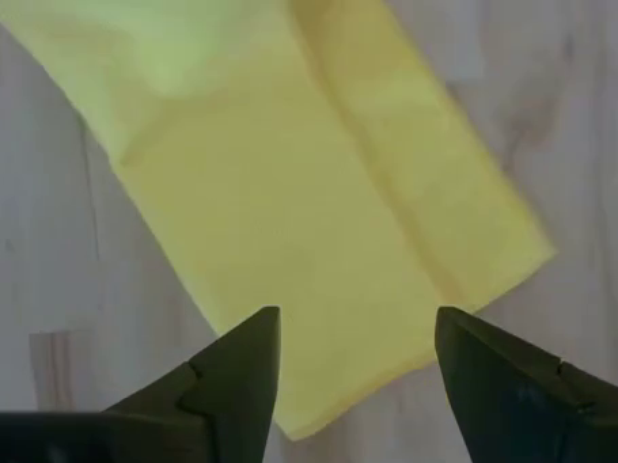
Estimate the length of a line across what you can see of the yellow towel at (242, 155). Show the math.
Real size ~ 16.8 cm
Opposite edges: (147, 222), (405, 41)
Apparent size = sqrt((405 - 147)**2 + (222 - 41)**2) = 315 px
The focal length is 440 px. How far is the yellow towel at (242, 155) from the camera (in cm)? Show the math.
Depth = focal length * real size / apparent size = 440 * 16.8 / 315 = 23.5 cm
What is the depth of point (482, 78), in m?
0.23
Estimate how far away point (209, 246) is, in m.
0.23
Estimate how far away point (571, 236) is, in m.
0.23
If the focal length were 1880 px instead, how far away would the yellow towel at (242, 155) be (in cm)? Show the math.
Depth = focal length * real size / apparent size = 1880 * 16.8 / 315 = 100.3 cm
